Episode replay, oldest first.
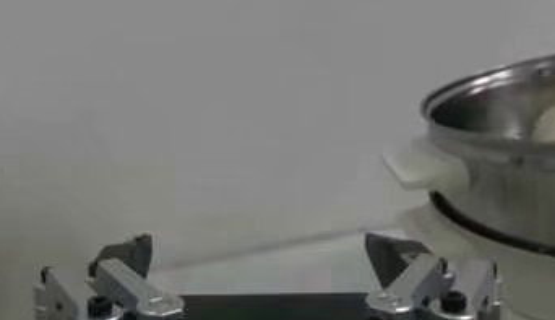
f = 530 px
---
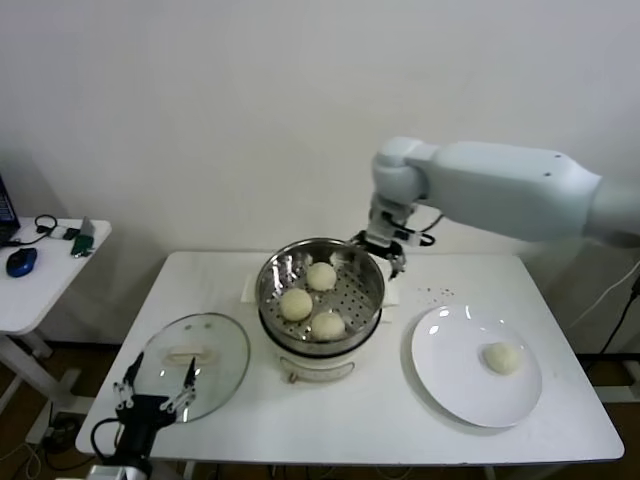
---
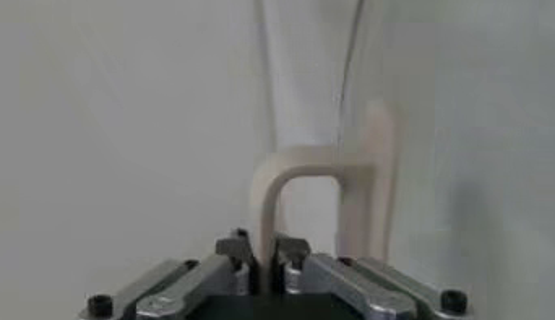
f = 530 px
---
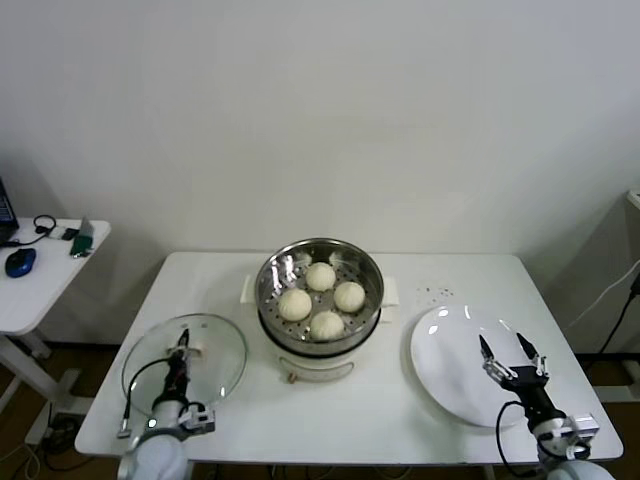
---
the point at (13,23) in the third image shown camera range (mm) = 493
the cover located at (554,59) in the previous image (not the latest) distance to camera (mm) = 179
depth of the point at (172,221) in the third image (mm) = 604
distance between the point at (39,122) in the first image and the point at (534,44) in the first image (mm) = 660
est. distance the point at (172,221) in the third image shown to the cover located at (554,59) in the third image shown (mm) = 485
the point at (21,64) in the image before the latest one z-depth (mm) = 507
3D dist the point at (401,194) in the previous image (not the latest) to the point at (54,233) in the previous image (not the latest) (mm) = 411
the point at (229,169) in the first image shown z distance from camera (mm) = 733
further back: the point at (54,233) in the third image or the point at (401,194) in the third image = point at (54,233) in the third image
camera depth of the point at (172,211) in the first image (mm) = 749
